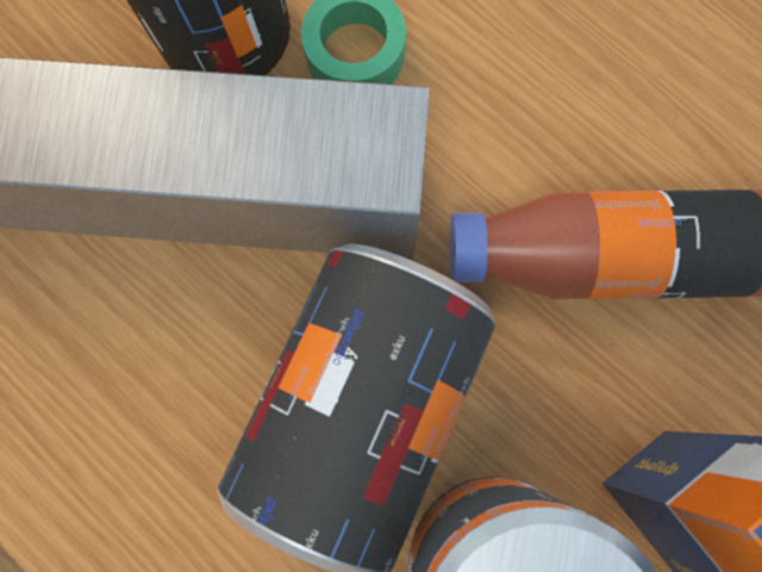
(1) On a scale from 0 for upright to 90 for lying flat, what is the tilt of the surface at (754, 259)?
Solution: around 60 deg
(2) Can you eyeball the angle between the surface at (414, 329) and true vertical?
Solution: around 78 deg
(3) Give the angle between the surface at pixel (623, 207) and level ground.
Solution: around 28 deg
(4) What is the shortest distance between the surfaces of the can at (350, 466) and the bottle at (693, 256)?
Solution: around 0.009 metres
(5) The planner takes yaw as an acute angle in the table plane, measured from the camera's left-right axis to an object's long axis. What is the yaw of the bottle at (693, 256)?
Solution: around 1 deg
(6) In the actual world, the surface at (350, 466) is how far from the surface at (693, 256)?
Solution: around 0.160 metres
